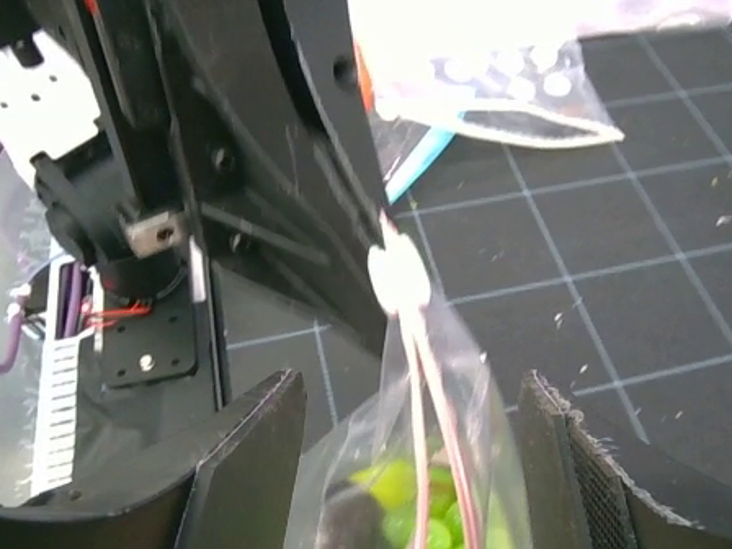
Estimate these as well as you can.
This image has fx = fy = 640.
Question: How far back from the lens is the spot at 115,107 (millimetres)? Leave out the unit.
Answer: 186

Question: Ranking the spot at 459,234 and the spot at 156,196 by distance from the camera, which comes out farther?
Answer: spot at 459,234

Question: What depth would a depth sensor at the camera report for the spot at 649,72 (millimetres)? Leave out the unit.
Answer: 699

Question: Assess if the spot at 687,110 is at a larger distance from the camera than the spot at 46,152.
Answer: yes

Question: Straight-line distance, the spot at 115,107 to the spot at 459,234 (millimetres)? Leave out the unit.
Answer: 417

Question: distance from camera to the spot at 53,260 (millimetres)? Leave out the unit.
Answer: 575

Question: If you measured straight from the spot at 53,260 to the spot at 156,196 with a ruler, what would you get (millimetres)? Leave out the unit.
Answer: 416

